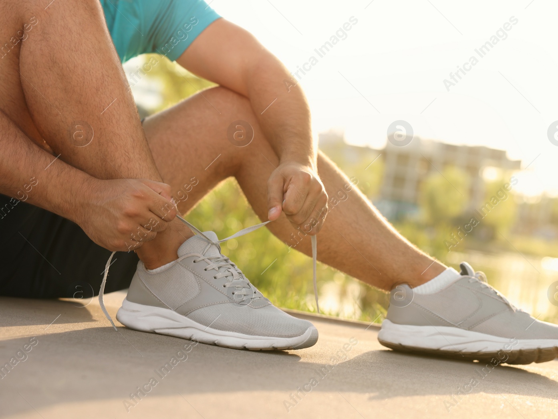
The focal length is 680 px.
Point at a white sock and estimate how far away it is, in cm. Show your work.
Position in the image: (438, 282)
Edges: (416, 293), (458, 272)
Apparent size = √((458 - 416)² + (293 - 272)²) = 47 px
Real size ≈ 7.2 cm
Distance = focal length · real size / apparent size = 680 · 7.2 / 47 = 104.2 cm
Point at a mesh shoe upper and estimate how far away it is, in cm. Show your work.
Position in the image: (214, 293)
Edges: (138, 264), (305, 330)
Apparent size = √((305 - 138)² + (330 - 264)²) = 180 px
Real size ≈ 24.4 cm
Distance = focal length · real size / apparent size = 680 · 24.4 / 180 = 92.2 cm
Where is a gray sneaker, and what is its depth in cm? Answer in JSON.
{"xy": [472, 324], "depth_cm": 101.7}
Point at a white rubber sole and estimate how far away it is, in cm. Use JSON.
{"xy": [474, 344], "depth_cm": 100.3}
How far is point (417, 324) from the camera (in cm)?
101.7
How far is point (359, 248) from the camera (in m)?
1.061
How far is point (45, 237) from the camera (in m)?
0.983
